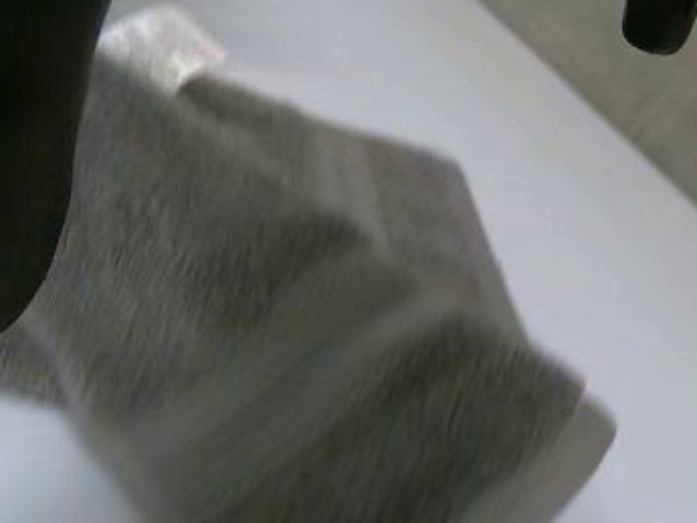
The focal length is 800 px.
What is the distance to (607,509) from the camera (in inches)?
12.91

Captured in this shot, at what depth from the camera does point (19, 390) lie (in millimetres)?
244

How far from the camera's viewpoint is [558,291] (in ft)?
1.463

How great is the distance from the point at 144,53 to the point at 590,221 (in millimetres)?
325

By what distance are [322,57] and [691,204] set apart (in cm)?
35.7

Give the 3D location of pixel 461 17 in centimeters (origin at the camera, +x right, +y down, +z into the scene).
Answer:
(10.4, -22.5, 72.2)

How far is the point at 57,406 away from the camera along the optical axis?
9.70 inches

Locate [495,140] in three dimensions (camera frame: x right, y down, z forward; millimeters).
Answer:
(105, -86, 558)

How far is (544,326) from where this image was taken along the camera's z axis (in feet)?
1.358

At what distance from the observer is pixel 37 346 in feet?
0.833

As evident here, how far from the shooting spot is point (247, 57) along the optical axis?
471mm

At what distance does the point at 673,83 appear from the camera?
0.669 m

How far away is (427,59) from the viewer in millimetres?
605

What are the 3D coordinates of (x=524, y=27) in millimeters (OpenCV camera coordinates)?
(171, -228, 758)

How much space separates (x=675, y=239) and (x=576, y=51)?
228 mm
